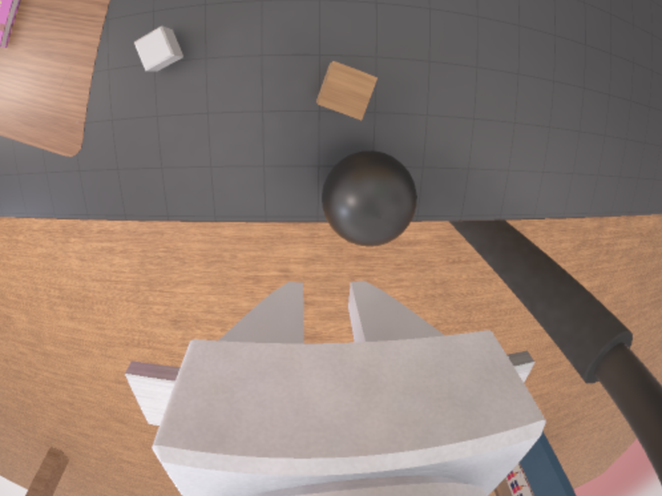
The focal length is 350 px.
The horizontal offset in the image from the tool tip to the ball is 1.0 in right.
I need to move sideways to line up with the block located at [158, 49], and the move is 3.7 in left.
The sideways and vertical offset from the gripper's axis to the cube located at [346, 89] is 0.6 in right and 2.9 in up.
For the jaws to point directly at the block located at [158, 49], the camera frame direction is up.
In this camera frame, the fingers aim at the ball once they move up.
